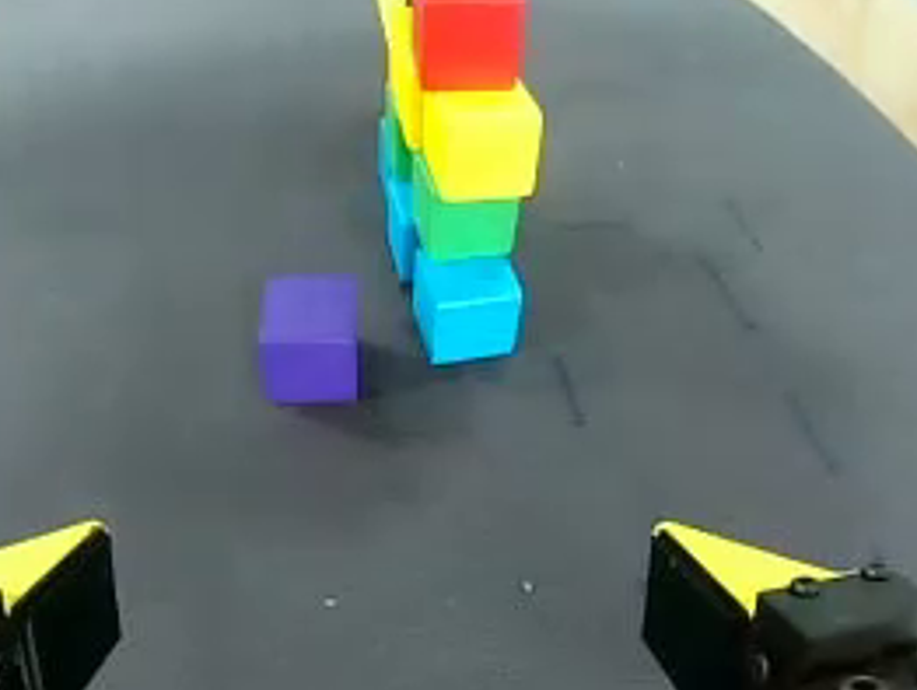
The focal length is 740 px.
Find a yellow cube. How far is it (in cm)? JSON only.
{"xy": [481, 134], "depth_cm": 21.6}
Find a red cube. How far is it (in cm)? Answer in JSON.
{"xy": [467, 5], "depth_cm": 20.4}
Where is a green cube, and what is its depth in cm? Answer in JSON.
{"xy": [449, 229], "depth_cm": 24.0}
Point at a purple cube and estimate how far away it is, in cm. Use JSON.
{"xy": [309, 316], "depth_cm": 23.2}
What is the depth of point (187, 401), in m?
0.243
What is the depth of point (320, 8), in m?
0.510
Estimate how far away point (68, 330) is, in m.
0.267
